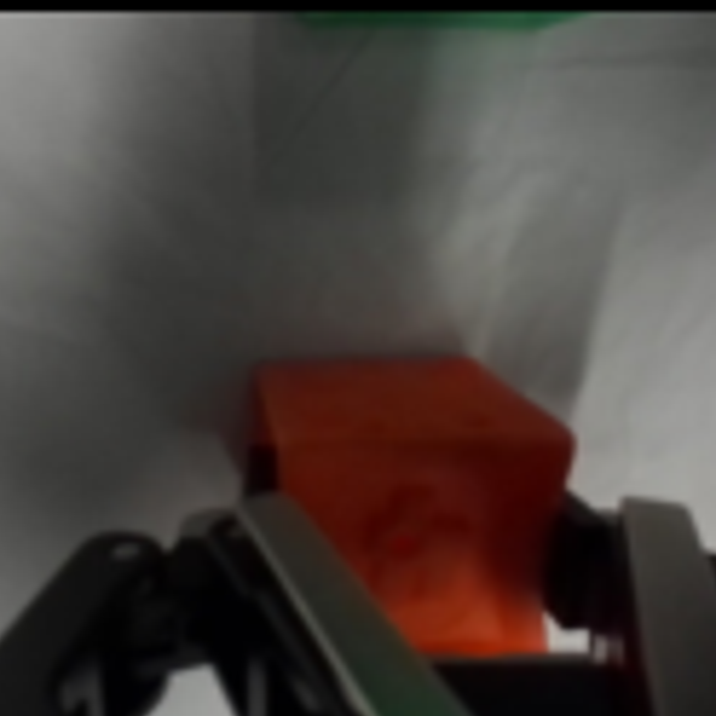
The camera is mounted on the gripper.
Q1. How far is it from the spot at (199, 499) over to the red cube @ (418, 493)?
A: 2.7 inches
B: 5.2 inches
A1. A: 2.7 inches

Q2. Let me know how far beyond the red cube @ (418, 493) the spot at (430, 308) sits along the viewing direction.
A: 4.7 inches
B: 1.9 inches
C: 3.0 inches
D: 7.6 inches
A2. B: 1.9 inches

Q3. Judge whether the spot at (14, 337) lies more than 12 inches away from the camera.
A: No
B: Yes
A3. A: No

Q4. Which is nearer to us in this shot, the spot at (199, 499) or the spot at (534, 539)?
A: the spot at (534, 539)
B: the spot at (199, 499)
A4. A: the spot at (534, 539)

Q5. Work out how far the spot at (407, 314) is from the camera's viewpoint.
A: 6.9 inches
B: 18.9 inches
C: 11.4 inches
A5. A: 6.9 inches

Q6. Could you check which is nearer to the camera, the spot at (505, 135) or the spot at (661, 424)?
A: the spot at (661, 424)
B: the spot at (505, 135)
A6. B: the spot at (505, 135)

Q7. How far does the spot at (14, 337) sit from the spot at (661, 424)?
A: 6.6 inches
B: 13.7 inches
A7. A: 6.6 inches

